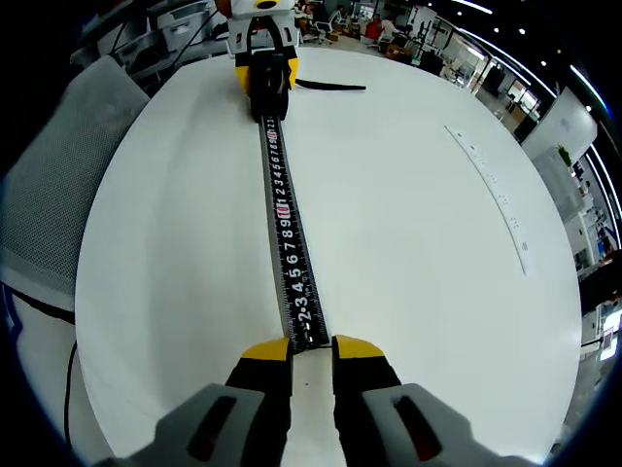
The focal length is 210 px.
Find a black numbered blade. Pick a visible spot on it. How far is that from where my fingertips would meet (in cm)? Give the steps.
Where the fingertips would meet: at (320, 335), depth ≈ 12.5 cm
Black numbered blade: at (294, 277), depth ≈ 13.6 cm
Ahead = object depth - fingertip depth = 13.6 - 12.5 = 1.1 cm
Right of the fingertips ≈ -1.7 cm
Down from the fingertips ≈ -3.7 cm
Distance = √(ahead² + right² + down²) = √(1.1² + (-1.7)² + (-3.7)²) = 4.2 cm
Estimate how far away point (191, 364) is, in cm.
10.9
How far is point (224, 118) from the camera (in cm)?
21.4
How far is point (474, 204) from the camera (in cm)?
20.6
